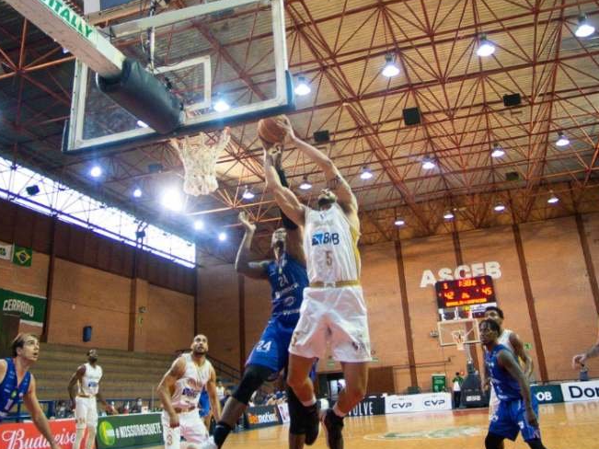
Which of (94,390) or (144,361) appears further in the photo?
(144,361)

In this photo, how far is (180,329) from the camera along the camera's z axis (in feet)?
105

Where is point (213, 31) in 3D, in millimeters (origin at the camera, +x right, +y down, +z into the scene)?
(-2499, -5795, 16165)

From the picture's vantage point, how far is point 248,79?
18353 mm

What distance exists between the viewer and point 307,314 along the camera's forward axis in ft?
13.6

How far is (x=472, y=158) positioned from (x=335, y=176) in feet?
73.7

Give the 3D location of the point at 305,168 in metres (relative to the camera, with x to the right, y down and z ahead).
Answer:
(0.36, -2.63, 24.87)

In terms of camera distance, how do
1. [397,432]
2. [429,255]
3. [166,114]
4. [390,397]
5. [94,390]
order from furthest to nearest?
[429,255] → [390,397] → [397,432] → [94,390] → [166,114]

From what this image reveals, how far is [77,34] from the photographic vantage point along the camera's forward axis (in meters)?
4.77

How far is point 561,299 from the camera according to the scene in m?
26.6

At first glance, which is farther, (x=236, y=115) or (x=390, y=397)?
(x=390, y=397)

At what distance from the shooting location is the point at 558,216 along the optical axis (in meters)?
28.1

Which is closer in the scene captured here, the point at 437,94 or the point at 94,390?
the point at 94,390

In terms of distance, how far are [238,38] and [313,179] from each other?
10.3 metres

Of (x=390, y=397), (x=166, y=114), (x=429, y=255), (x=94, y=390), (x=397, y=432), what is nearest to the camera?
(x=166, y=114)

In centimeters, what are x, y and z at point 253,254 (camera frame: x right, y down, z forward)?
(-273, 189, 3273)

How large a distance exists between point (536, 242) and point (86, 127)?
26.9 m

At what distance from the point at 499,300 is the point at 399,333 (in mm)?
5819

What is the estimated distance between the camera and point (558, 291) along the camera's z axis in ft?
87.7

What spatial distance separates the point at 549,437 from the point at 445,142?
622 inches

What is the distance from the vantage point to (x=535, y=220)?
93.3 feet

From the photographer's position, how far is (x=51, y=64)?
624 inches

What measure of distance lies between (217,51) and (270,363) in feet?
46.8
